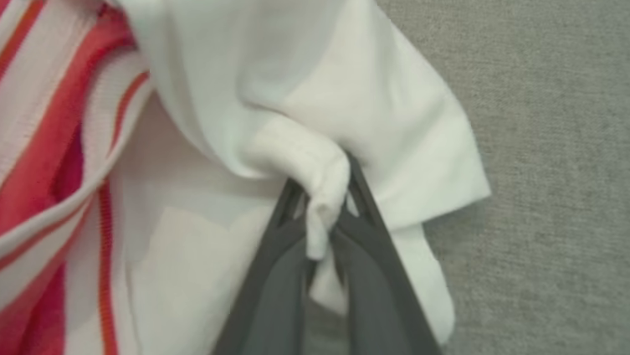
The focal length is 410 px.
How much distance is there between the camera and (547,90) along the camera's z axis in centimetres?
15.2

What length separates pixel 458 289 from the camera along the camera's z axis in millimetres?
116

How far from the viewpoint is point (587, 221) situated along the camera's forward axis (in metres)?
0.12

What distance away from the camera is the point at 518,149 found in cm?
13.8

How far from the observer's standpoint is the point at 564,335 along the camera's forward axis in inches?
4.30

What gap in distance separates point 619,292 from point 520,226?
2.9 centimetres

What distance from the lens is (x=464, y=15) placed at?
0.588 feet

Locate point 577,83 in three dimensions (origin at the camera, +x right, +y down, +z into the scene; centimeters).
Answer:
(10.0, -3.6, 15.4)

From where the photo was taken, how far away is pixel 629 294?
0.11m

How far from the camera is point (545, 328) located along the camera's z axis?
0.11 meters

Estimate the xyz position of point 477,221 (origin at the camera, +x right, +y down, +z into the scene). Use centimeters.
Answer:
(4.8, 1.3, 12.5)

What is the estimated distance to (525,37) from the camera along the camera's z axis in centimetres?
17.0

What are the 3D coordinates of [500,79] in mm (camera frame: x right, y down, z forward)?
(71, -37, 156)

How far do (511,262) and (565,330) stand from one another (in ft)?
0.07

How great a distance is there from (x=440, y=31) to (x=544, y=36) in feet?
0.14
